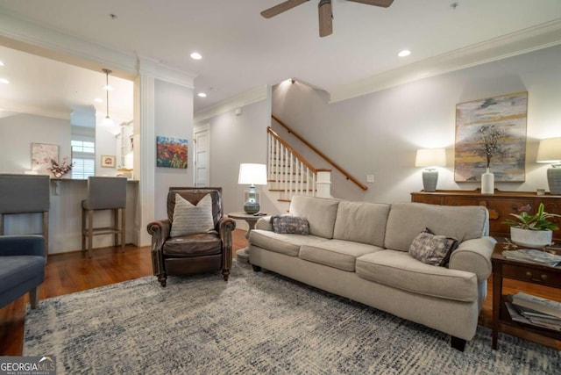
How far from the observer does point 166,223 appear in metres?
2.70

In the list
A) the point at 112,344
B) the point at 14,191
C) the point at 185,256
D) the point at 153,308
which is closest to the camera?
the point at 112,344

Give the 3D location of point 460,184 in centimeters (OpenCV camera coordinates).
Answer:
(251, -4, 350)

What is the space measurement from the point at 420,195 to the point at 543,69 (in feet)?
6.43

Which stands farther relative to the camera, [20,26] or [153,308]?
[20,26]

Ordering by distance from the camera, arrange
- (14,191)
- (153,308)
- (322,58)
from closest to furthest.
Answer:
(153,308) < (14,191) < (322,58)

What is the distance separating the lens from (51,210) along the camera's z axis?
3.48 m

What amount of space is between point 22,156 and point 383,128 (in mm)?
8347

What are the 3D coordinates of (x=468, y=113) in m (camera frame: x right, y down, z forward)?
(2.56, -1.00, 3.43)

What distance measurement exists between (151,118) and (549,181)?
521 centimetres

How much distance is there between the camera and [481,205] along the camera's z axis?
9.74ft

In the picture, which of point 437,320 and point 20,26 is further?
point 20,26

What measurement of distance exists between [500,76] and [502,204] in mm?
1665

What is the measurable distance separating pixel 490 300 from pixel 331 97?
4068 millimetres

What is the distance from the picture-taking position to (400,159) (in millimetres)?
4090

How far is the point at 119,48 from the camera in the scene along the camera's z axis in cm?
360

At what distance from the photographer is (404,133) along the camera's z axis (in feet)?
13.3

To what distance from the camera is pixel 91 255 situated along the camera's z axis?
11.2ft

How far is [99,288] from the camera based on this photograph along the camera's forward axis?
7.86ft

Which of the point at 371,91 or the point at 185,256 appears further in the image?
the point at 371,91

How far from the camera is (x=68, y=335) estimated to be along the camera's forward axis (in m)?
1.65

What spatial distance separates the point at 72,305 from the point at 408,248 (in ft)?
9.39

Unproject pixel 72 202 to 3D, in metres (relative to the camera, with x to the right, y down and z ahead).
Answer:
(-3.02, 0.22, 3.65)
